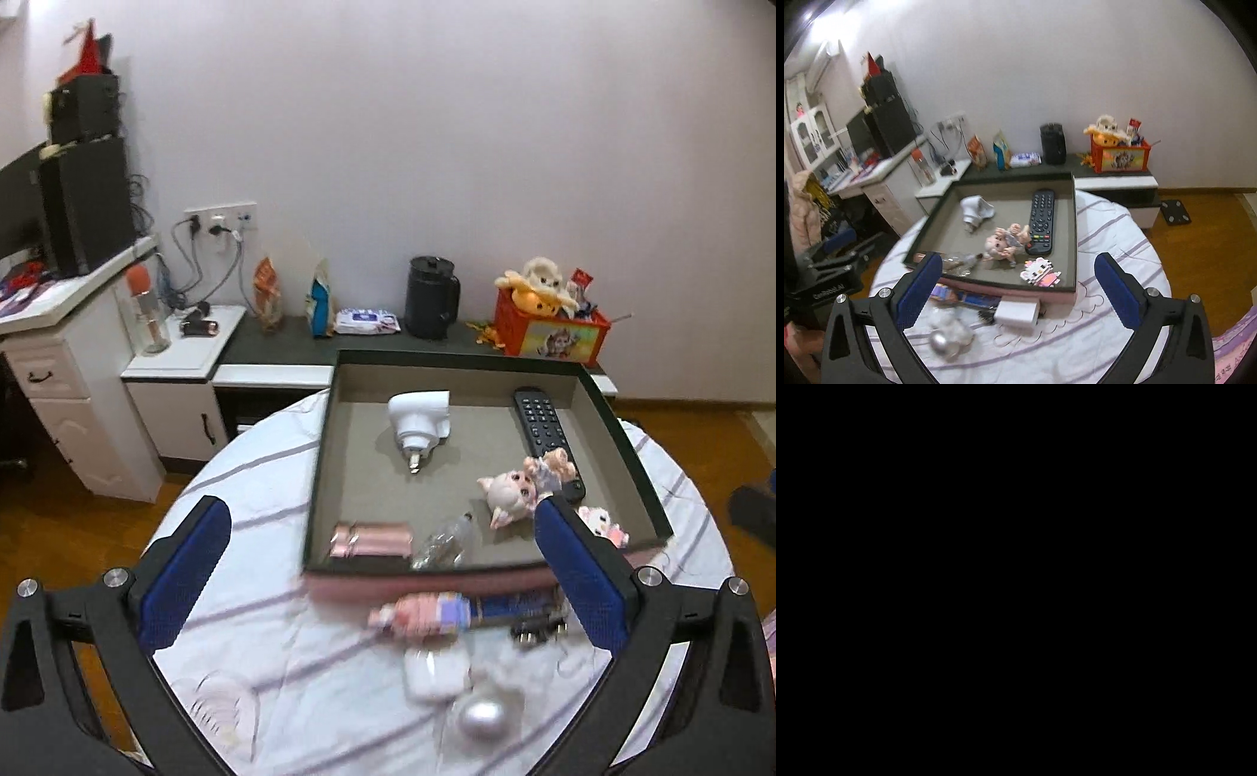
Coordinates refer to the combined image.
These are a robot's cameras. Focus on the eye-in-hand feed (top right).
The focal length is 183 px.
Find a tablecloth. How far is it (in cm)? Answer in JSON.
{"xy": [1109, 245], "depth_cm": 26.6}
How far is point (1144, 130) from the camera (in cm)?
90.0
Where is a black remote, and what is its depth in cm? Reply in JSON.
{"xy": [1042, 226], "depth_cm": 31.3}
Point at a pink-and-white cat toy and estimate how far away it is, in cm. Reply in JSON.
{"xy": [1041, 273], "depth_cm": 23.5}
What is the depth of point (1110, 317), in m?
0.185
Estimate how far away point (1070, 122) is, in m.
0.999
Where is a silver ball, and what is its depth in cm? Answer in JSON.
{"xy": [941, 341], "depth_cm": 17.3}
